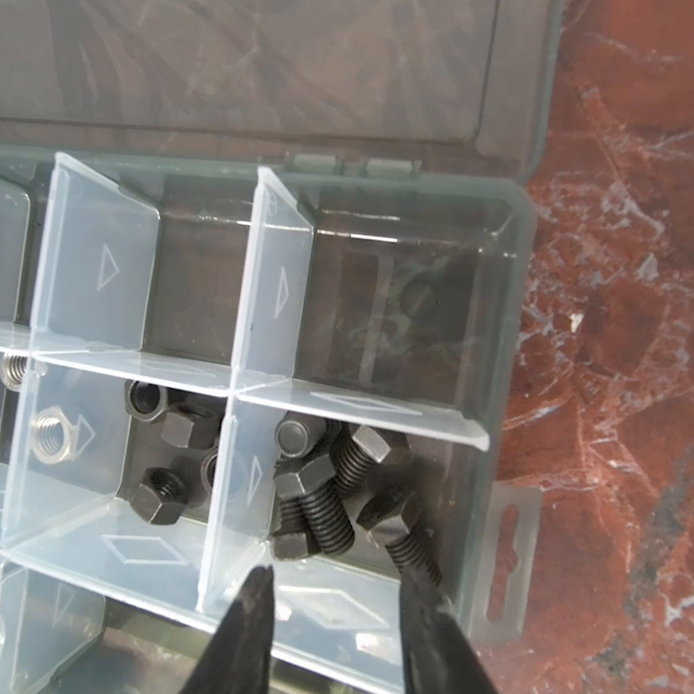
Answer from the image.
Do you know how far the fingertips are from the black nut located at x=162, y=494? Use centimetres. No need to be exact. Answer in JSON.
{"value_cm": 10}
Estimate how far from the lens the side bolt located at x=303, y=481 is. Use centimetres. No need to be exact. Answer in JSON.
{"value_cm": 15}
